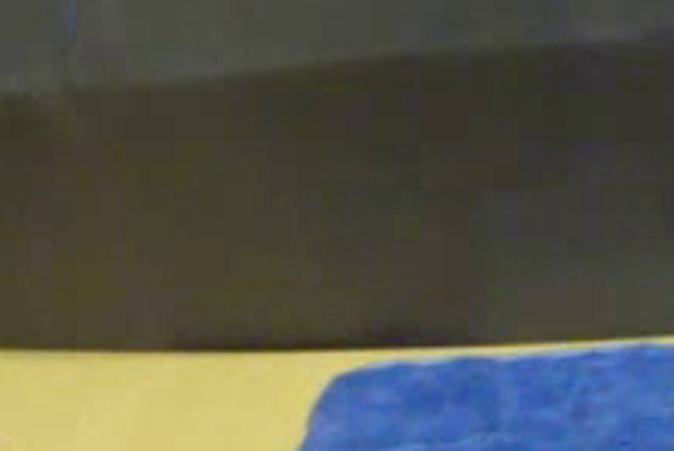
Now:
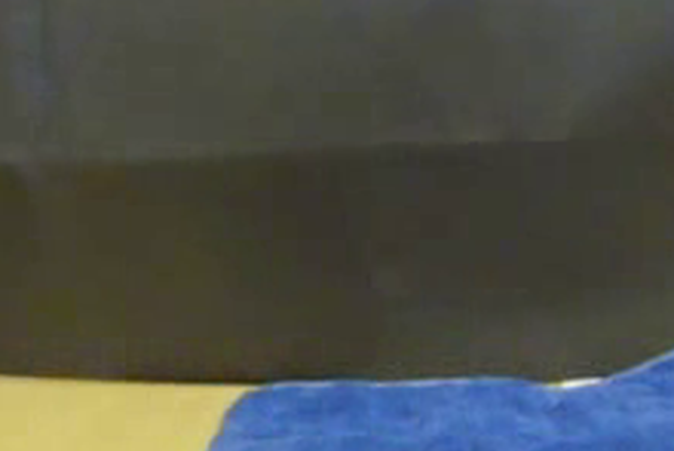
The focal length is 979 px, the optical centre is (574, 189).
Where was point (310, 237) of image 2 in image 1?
[409, 168]
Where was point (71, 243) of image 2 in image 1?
[108, 188]
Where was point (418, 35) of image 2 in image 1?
out of view
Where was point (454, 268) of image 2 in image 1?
[591, 200]
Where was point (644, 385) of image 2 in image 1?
out of view
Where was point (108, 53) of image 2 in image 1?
out of view
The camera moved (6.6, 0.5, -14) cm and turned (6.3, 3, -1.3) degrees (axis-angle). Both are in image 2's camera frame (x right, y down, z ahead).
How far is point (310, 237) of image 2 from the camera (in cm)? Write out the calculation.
Same point in image 1: (409, 168)
Lens distortion: too large to triangulate
Depth ≈ 69.3 cm
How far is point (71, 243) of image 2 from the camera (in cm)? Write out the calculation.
Same point in image 1: (108, 188)
Lens distortion: too large to triangulate
Depth ≈ 66.7 cm
